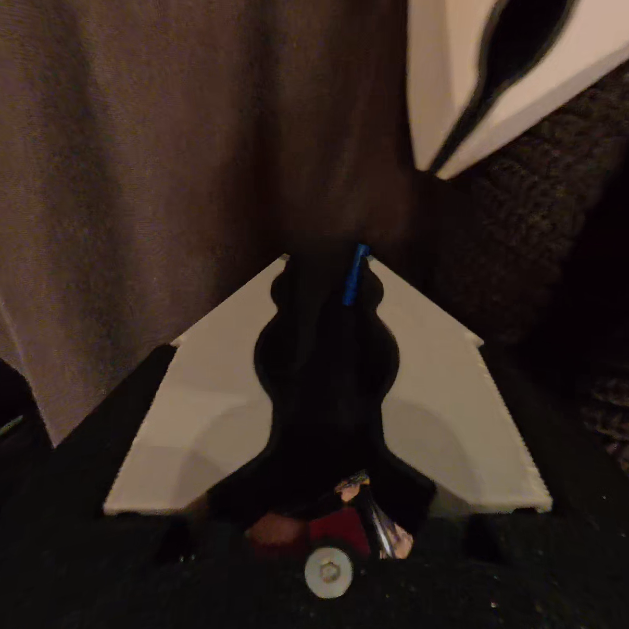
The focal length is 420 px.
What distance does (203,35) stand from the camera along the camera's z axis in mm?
114

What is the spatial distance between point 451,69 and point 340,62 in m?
0.052

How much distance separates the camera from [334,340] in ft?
0.498

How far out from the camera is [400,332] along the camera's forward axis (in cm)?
9.9

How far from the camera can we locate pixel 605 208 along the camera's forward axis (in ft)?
0.343

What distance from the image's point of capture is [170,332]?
0.148m

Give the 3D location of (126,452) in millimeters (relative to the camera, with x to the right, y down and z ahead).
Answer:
(-31, 23, 73)

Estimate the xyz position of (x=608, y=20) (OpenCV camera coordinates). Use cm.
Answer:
(5.2, -5.2, 7.0)

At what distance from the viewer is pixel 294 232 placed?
141 millimetres

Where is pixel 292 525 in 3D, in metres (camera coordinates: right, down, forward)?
(-0.007, 0.069, 0.140)

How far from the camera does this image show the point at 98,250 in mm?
135

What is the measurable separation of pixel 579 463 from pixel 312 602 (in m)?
0.049

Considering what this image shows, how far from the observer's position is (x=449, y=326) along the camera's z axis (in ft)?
0.326

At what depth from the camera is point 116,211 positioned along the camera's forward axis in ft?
0.432
